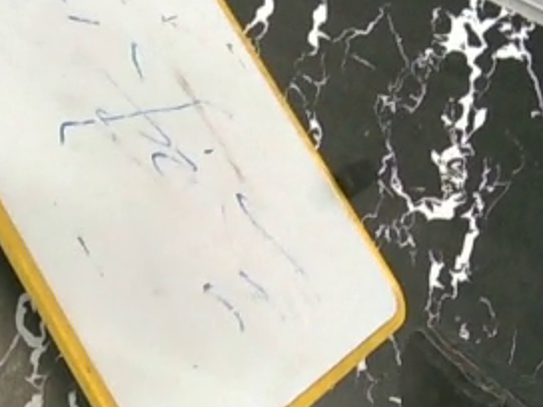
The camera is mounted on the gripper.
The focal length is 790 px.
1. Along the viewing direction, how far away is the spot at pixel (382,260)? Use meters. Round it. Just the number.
0.42
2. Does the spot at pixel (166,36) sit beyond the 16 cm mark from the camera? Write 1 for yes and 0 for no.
1
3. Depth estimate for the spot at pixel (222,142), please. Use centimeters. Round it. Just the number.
37
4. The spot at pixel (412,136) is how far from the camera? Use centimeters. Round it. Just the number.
48
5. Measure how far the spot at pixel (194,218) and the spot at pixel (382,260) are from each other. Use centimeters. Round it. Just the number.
13
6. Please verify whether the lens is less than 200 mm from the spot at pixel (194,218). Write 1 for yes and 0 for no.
0
